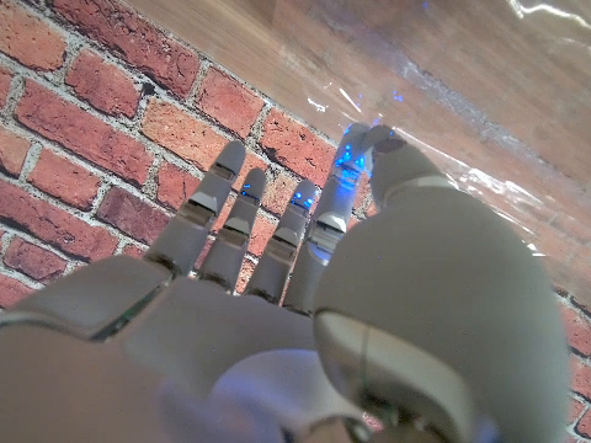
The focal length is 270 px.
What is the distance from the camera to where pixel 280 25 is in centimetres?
17.6

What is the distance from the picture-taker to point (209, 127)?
0.382 meters

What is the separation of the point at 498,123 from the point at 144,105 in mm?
396

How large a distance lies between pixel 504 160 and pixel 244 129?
0.993ft

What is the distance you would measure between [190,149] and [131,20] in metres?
0.159

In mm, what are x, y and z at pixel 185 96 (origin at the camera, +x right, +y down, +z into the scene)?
(-152, -157, 370)

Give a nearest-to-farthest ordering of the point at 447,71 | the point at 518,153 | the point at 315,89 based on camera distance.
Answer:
the point at 447,71 → the point at 518,153 → the point at 315,89

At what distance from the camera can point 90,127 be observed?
36.4 cm

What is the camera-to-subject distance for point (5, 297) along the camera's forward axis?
0.400 meters

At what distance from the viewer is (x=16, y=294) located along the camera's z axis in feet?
1.317

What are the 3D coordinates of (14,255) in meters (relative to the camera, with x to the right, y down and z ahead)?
(-0.426, 0.048, 0.387)

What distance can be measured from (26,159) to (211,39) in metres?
0.311

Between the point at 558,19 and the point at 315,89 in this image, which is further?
the point at 315,89

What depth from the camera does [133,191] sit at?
1.281 ft

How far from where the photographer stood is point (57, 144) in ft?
1.192

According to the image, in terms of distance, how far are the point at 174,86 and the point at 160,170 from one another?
0.107 meters

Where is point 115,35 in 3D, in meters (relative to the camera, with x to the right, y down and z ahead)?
(-0.232, -0.220, 0.343)

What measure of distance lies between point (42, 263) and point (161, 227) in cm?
19.3

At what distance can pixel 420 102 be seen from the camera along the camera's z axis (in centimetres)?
16.9

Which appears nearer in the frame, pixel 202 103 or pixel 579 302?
pixel 202 103

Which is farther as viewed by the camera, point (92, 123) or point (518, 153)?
point (92, 123)

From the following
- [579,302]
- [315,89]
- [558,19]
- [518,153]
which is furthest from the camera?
[579,302]

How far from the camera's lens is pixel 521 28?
91 millimetres
